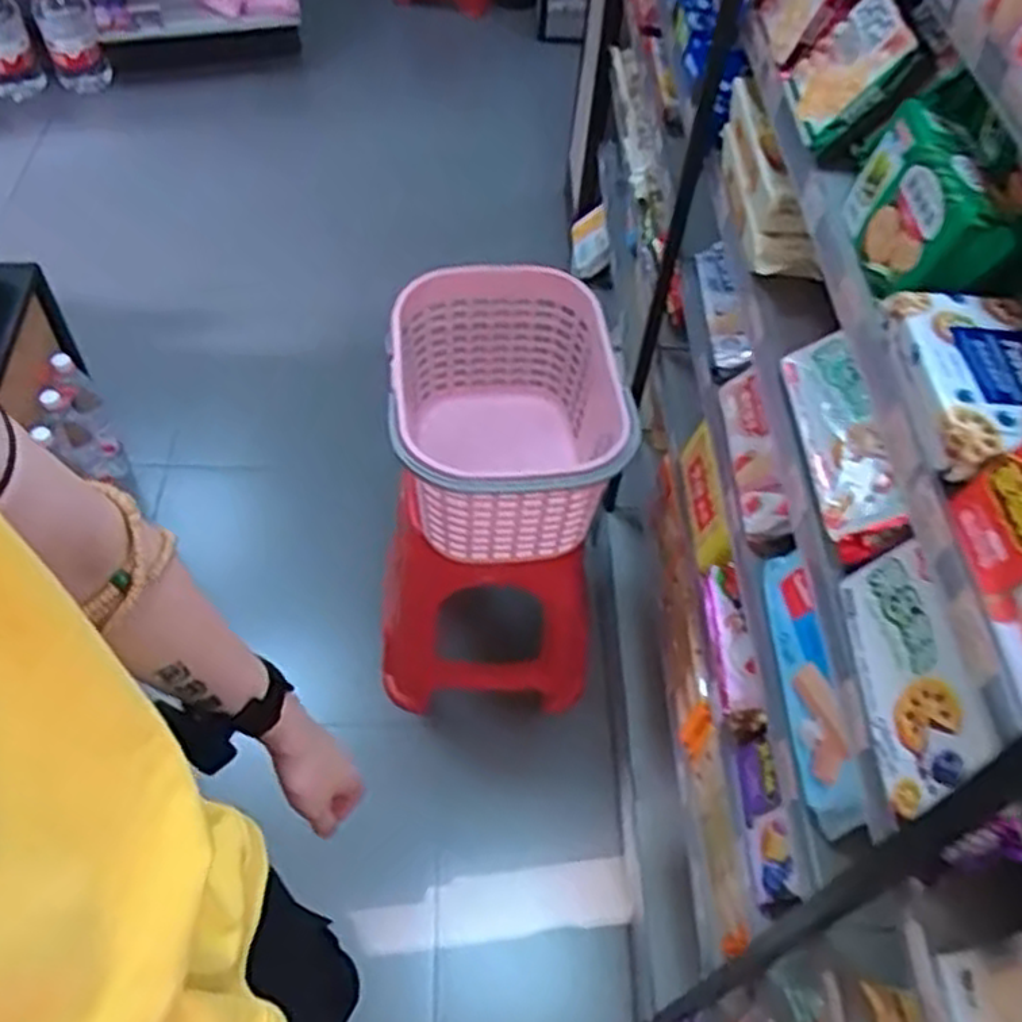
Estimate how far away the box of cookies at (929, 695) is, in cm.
67.9
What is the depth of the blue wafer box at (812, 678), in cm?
86.8
